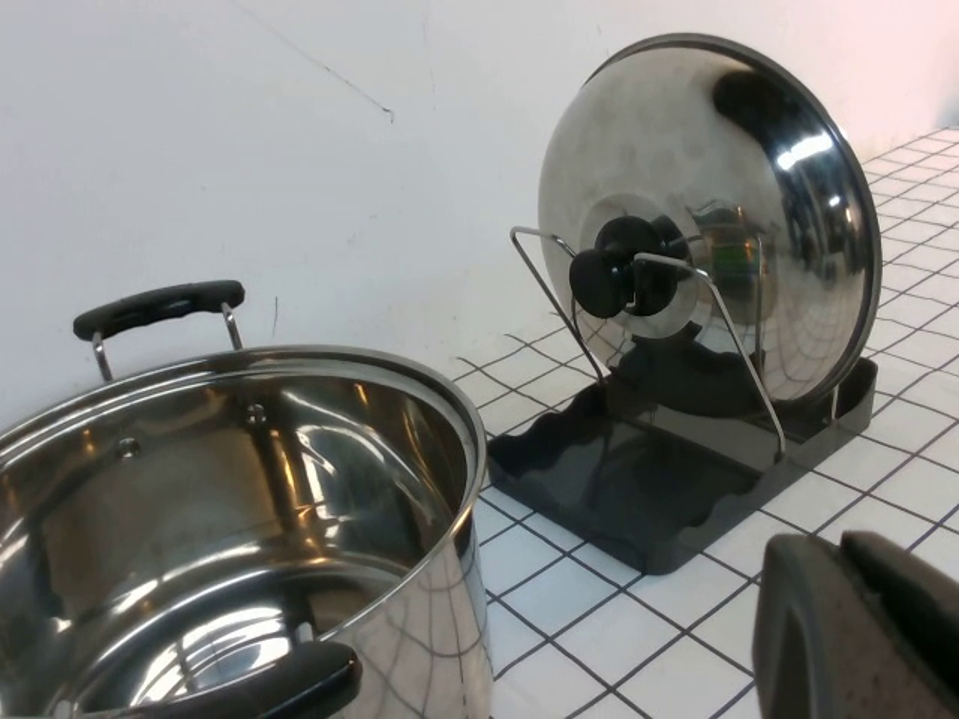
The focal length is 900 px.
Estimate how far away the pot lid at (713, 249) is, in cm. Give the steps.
Real size ≈ 20.6 cm
Opposite edges: (669, 36), (747, 414)
Size in pixels = sqrt((747 - 669)^2 + (414 - 36)^2) = 386 px
Depth = focal length * real size / size in pixels = 900 * 20.6 / 386 = 48.0 cm
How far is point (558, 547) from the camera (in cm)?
49.4
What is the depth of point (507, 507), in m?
0.535
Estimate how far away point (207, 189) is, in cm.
54.8
